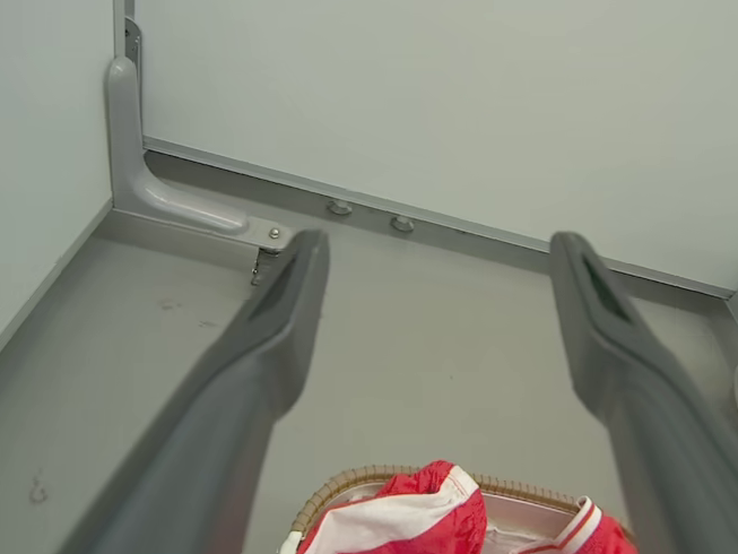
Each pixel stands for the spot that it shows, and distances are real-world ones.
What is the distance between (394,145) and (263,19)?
0.741 ft

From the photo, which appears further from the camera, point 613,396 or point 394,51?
point 394,51

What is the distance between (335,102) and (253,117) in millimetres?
112

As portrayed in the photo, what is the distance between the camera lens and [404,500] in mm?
401

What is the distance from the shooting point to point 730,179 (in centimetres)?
71.2

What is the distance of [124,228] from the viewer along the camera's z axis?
742 millimetres

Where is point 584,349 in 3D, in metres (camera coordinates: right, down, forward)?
(0.034, 0.011, 0.084)

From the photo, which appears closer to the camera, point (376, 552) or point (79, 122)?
point (376, 552)

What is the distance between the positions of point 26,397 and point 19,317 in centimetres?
8.9

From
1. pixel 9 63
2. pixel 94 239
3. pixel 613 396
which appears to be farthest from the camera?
pixel 94 239

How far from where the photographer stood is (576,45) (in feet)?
2.000

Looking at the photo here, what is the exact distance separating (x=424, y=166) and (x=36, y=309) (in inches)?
19.42

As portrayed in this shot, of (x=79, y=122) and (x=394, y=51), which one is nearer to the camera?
(x=79, y=122)

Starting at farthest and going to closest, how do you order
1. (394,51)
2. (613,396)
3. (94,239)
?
(94,239) > (394,51) > (613,396)

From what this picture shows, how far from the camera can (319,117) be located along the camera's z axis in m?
0.712

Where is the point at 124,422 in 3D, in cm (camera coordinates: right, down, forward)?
(-23.8, 14.1, 58.2)

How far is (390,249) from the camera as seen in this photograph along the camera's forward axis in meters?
0.847

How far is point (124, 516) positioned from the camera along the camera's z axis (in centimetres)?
6.1

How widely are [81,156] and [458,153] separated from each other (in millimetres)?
444

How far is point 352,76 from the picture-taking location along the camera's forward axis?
0.668 meters

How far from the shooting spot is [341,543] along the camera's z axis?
1.349 feet

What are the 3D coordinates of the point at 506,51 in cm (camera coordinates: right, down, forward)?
(16.7, -27.3, 62.3)

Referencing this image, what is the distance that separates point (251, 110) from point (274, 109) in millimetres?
30
